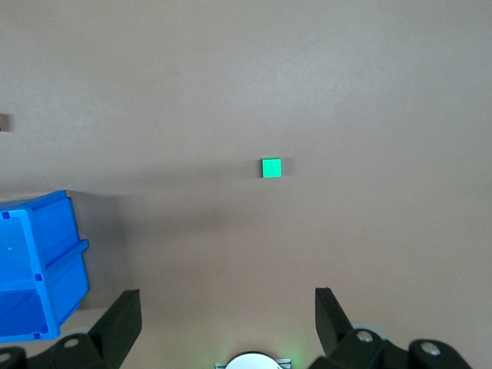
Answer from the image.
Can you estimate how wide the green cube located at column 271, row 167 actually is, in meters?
Approx. 0.039 m
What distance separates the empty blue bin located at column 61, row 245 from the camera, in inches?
Approx. 23.2 in
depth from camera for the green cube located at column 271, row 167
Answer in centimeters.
Approx. 58.7 cm
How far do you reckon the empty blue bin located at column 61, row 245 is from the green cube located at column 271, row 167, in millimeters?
Approx. 446 mm
